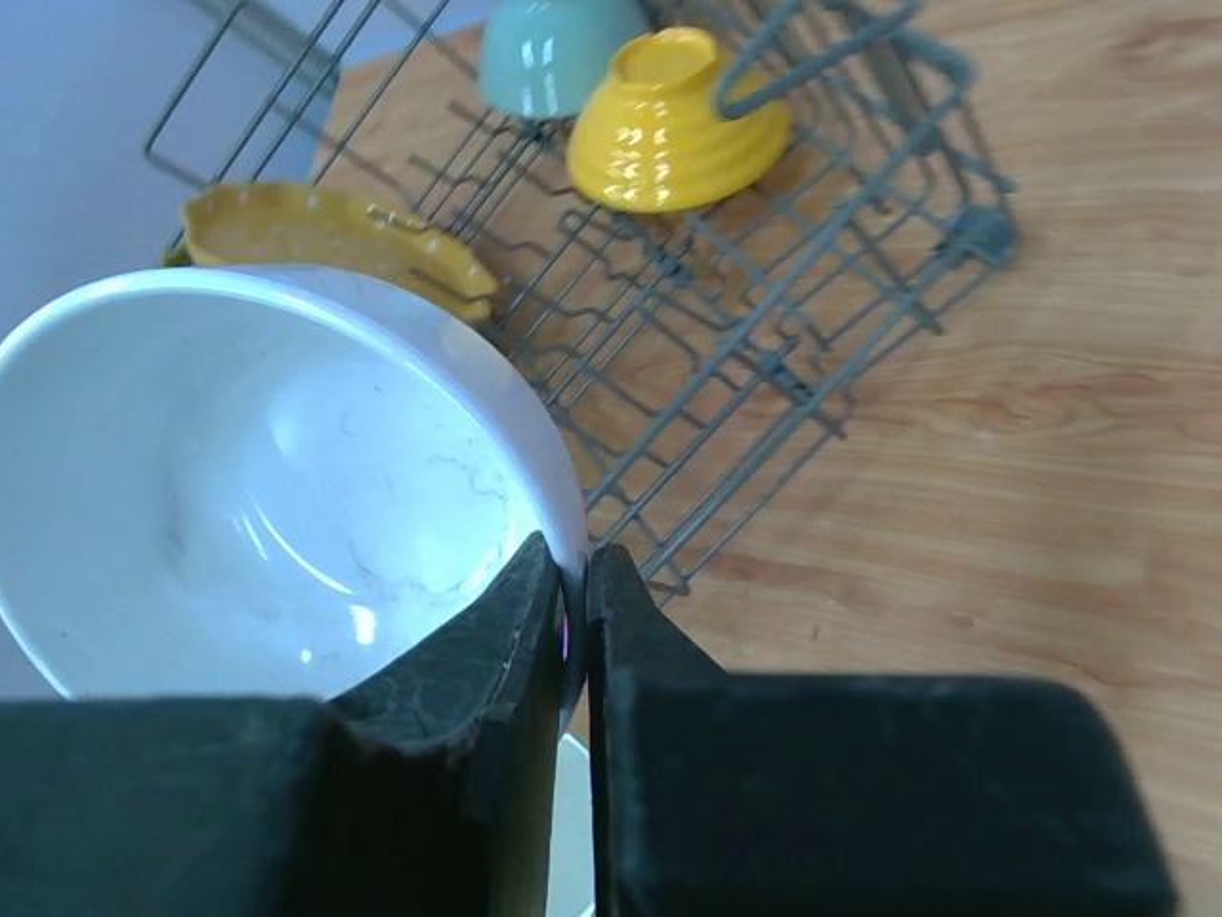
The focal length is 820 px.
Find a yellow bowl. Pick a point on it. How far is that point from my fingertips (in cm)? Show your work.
Where the fingertips would meet: at (577, 553), depth ≈ 14.9 cm
Yellow bowl: at (661, 157), depth ≈ 42.2 cm
Forward = object depth − fingertip depth = 42.2 − 14.9 = 27.3 cm
Right of the fingertips ≈ 3.2 cm
Down from the fingertips ≈ -17.1 cm
Straight-line distance = √(forward² + right² + down²) = √(27.3² + 3.2² + (-17.1)²) = 32.4 cm
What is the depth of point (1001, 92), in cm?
43.3
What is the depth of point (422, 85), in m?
0.76
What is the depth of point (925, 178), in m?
0.44
